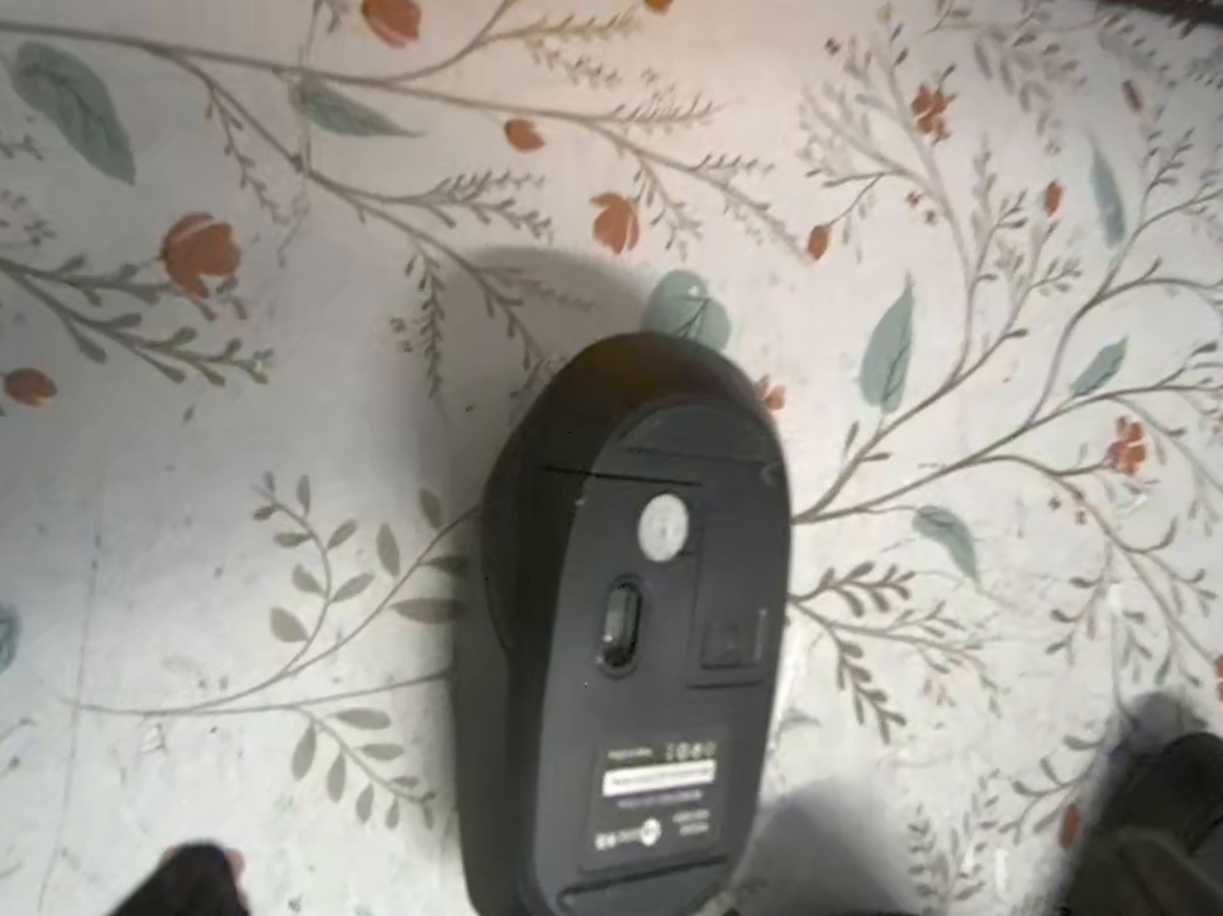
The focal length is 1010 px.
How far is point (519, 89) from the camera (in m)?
0.194
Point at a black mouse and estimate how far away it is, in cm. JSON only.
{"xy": [632, 522], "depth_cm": 16.1}
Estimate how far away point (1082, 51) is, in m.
0.285
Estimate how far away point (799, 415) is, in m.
0.221
